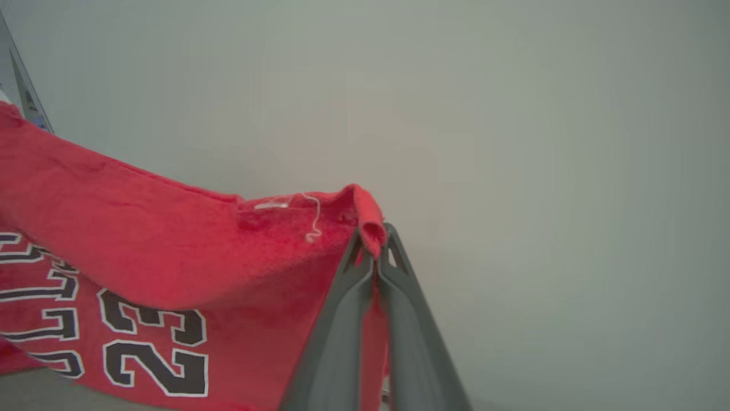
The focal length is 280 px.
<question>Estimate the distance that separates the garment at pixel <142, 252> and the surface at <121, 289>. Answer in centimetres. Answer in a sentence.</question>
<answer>A straight line from the garment at pixel <142, 252> to the surface at <121, 289> would be 2.8 centimetres long.</answer>
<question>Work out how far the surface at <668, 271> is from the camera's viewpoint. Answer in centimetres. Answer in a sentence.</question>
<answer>Measured from the camera, the surface at <668, 271> is 23.1 centimetres away.</answer>
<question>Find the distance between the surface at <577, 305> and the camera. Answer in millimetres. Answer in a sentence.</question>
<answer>Seen from the camera, the surface at <577, 305> lies at a depth of 279 millimetres.</answer>
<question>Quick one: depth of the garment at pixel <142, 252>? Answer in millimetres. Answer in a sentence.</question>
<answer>The camera is separated from the garment at pixel <142, 252> by 182 millimetres.</answer>
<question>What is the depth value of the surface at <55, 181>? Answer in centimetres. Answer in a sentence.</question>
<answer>From the viewpoint of this photo, the surface at <55, 181> is 18.3 centimetres away.</answer>
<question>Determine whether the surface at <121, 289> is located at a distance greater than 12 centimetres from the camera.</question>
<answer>Yes.</answer>
